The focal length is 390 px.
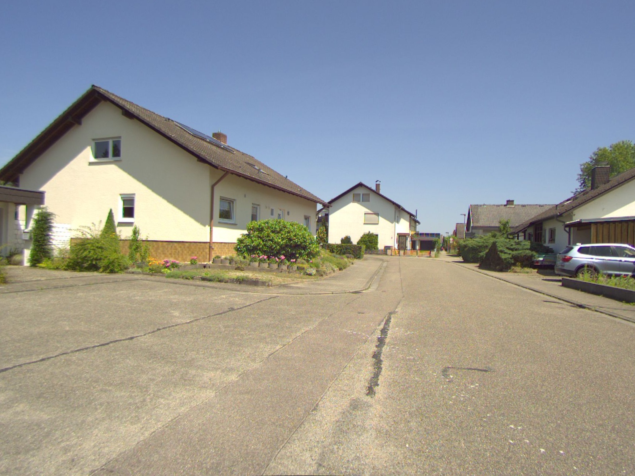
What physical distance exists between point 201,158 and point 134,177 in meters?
3.76

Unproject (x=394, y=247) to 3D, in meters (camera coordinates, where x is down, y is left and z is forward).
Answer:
(1.20, -9.66, 49.92)

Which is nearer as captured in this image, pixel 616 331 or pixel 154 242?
pixel 616 331

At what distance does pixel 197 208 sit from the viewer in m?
16.8

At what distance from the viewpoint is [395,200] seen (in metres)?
52.4

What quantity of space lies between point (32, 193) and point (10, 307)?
11.2m

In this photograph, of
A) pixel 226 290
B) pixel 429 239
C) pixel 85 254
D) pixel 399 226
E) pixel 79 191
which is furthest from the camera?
pixel 429 239

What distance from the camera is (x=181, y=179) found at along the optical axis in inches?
671

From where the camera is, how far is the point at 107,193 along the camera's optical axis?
18442 mm

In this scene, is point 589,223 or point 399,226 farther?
point 399,226

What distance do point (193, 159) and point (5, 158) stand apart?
36.4ft

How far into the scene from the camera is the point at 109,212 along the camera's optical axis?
16.9 m

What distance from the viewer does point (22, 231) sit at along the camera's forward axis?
15.4m

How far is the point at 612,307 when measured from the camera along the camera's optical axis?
9714 mm

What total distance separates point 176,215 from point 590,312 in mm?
15082

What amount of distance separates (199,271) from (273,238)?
4.31 meters

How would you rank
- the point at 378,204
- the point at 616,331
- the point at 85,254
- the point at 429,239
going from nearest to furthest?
1. the point at 616,331
2. the point at 85,254
3. the point at 378,204
4. the point at 429,239

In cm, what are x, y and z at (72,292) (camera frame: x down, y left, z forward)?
(115, 541, 841)

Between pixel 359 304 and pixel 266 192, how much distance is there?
14333 millimetres

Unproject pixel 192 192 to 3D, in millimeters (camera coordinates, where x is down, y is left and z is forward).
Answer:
(-1912, 5469, 16867)

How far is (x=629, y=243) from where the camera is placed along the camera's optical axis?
16916 mm

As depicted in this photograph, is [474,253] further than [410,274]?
Yes

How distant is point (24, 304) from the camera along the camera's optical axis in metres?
6.73
